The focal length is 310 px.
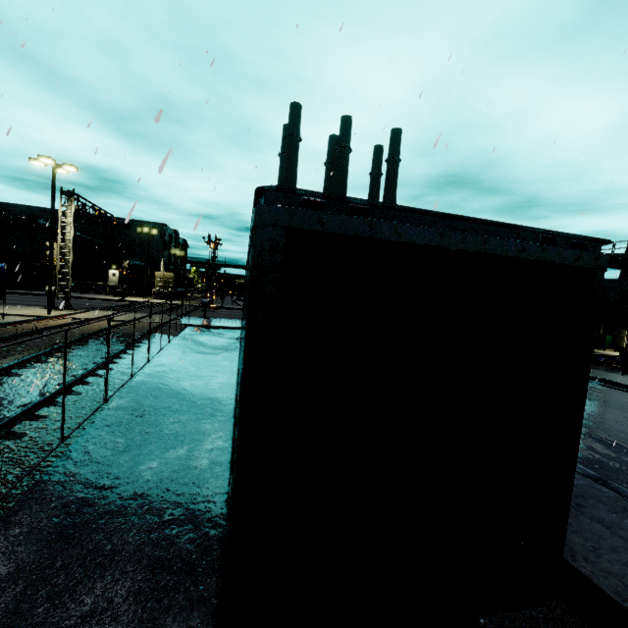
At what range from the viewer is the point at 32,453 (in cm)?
522

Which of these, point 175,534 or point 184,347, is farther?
point 184,347

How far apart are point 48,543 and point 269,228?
5.08 metres

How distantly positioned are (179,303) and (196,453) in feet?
127

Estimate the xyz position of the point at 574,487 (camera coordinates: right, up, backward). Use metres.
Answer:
(4.62, -3.07, -5.57)

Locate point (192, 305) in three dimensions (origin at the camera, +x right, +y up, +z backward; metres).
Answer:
(-16.20, 1.11, -41.97)

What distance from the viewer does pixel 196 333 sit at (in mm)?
19734

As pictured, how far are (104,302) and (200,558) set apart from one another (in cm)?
4000

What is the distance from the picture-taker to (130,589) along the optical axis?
351 centimetres

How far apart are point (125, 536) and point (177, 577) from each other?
1.06 meters

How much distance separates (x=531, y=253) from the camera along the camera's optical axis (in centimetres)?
218

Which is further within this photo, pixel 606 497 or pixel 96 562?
pixel 606 497

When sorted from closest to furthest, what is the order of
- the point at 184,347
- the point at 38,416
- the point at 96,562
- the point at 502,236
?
1. the point at 502,236
2. the point at 96,562
3. the point at 38,416
4. the point at 184,347

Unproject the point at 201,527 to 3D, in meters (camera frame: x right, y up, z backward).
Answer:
(-1.60, -3.05, -4.48)

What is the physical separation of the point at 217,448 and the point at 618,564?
646cm

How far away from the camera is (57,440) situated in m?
5.74

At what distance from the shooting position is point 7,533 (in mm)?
3885

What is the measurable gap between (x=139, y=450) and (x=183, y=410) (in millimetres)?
2138

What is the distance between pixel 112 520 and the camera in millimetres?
4461

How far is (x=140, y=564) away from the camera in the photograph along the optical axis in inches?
150

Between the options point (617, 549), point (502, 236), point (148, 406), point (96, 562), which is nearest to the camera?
point (502, 236)

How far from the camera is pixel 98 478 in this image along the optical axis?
5.34 meters

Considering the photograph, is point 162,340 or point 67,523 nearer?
point 67,523
